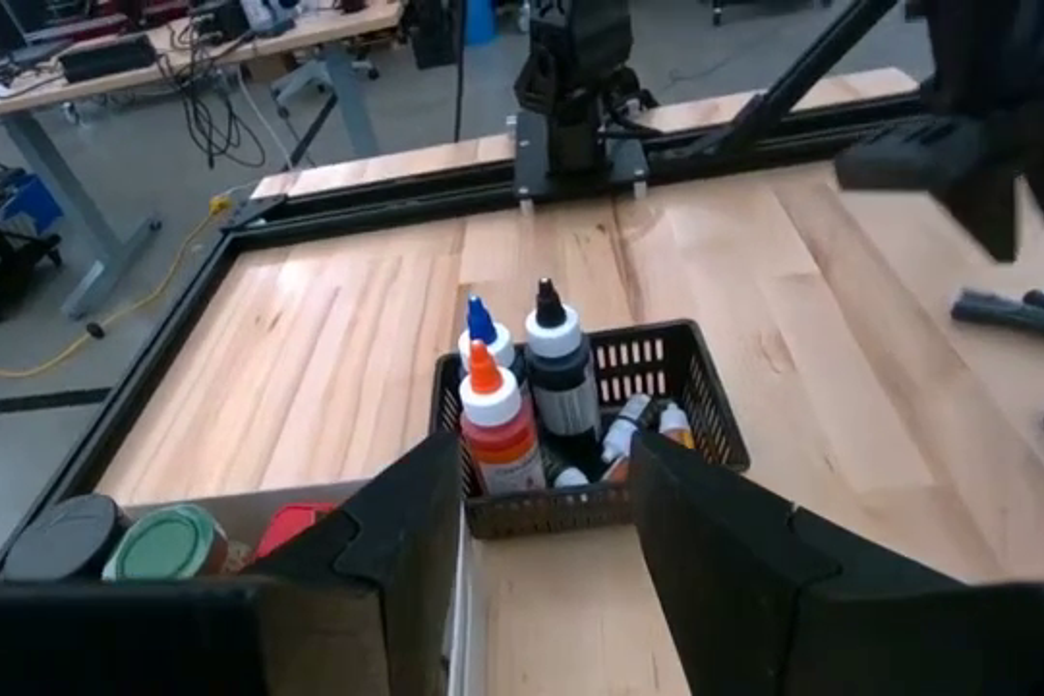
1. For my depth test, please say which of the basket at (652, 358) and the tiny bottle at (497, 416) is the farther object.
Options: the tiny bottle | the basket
the basket
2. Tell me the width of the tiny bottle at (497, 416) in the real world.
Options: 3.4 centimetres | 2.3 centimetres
3.4 centimetres
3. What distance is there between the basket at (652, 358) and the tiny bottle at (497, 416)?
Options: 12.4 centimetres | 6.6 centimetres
12.4 centimetres
